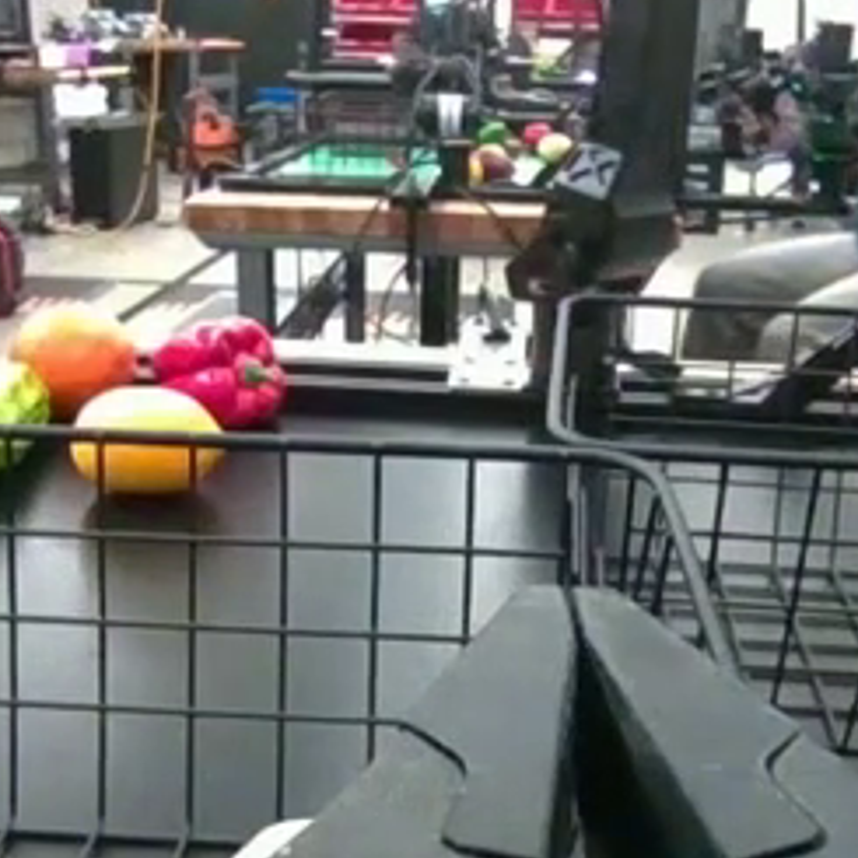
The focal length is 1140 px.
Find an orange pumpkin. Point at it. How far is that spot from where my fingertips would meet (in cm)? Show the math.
Where the fingertips would meet: pixel (583, 646), depth ≈ 11.0 cm
Orange pumpkin: pixel (75, 348), depth ≈ 72.2 cm
Forward = object depth - fingertip depth = 72.2 - 11.0 = 61.2 cm
Right of the fingertips ≈ -26.6 cm
Down from the fingertips ≈ -8.3 cm
Distance = √(forward² + right² + down²) = √(61.2² + (-26.6)² + (-8.3)²) = 67.2 cm
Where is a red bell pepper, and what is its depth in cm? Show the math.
Pixel: (208, 344)
Opposite edges: (153, 359), (267, 336)
Apparent size = √((267 - 153)² + (359 - 336)²) = 116 px
Real size ≈ 7.6 cm
Depth = focal length · real size / apparent size = 1140 · 7.6 / 116 = 74.7 cm
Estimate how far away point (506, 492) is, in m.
0.639
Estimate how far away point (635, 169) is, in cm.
68.7
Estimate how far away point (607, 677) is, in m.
0.086
